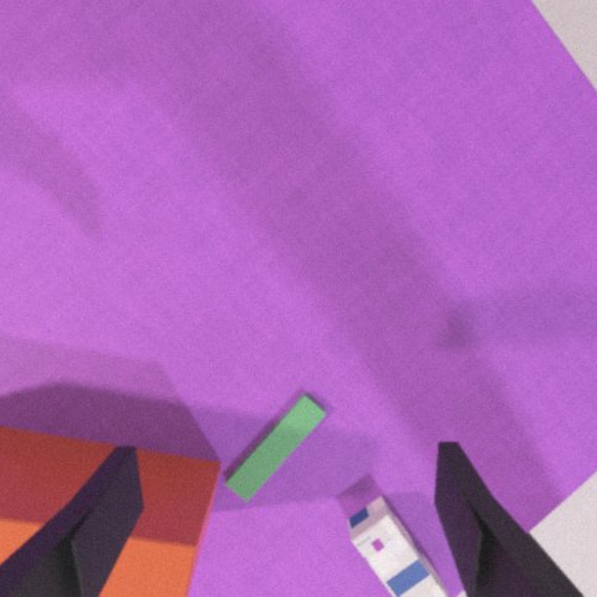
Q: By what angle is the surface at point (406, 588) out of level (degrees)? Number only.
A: 0
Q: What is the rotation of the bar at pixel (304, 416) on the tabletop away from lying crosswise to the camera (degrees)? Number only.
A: 48
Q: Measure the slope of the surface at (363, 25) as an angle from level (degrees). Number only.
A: 0
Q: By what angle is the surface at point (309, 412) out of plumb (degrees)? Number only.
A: 89
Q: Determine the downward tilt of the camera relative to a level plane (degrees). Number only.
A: 84
